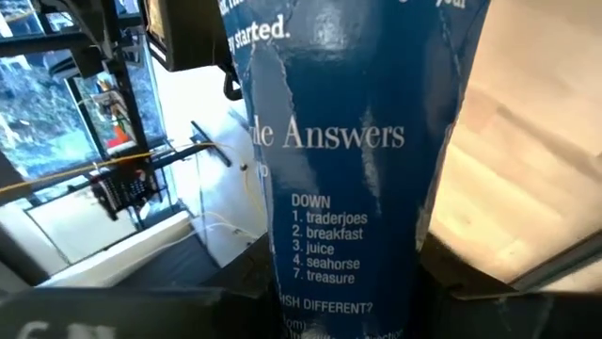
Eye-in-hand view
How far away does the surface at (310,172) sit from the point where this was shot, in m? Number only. 0.060
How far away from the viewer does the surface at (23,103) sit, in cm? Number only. 263.9
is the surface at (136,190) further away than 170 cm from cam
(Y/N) Y
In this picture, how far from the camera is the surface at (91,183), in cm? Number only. 205.6
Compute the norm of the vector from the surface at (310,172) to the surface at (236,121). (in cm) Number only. 260.1
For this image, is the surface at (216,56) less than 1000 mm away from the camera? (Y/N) Y
